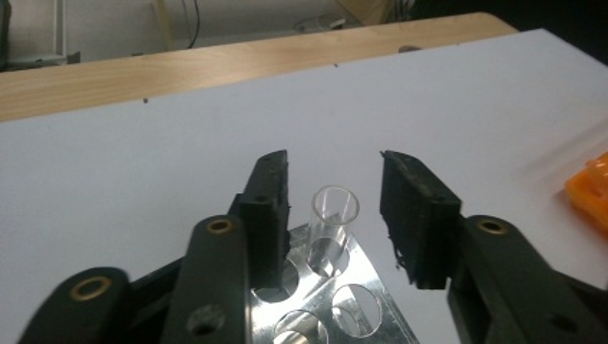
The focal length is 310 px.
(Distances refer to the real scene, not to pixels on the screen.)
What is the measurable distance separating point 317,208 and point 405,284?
0.436ft

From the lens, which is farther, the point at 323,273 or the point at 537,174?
the point at 537,174

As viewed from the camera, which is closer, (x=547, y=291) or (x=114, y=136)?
(x=547, y=291)

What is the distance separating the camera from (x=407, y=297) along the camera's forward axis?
194 millimetres

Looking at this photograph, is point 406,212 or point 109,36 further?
point 109,36

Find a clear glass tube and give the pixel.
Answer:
(330, 218)

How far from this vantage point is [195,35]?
4.828 ft

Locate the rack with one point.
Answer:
(344, 310)

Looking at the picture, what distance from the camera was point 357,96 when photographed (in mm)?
318

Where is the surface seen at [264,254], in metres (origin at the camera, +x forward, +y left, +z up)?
(0.078, 0.009, -0.021)

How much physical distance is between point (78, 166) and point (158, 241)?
0.088 meters

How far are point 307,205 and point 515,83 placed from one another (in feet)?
1.084

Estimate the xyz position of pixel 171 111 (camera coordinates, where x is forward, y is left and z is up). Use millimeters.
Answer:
(268, 113, 52)

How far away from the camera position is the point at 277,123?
0.277 meters

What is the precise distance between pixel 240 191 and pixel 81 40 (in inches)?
68.16

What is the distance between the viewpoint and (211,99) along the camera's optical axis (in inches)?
11.21

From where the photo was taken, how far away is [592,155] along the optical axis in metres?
0.312

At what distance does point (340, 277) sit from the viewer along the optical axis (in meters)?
0.121

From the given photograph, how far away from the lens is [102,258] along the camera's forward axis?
0.597ft
